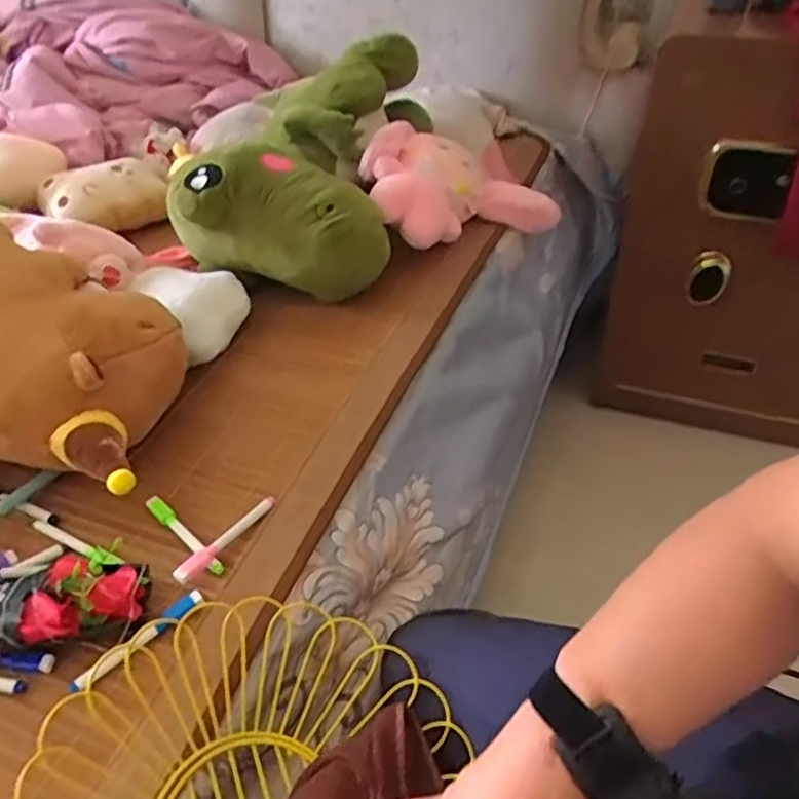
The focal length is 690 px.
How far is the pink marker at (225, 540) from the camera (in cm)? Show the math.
Edges: (176, 581), (274, 500)
Physical size across the view: about 11.2 cm
Size in pixels = sqrt((274 - 176)^2 + (581 - 500)^2) = 127 px
Depth = focal length * physical size / size in pixels = 690 * 11.2 / 127 = 60.9 cm
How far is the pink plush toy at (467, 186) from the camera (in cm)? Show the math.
Edges: (358, 170), (560, 216)
Physical size across the view: about 28.7 cm
Size in pixels = sqrt((560 - 358)^2 + (216 - 170)^2) = 207 px
Depth = focal length * physical size / size in pixels = 690 * 28.7 / 207 = 95.7 cm
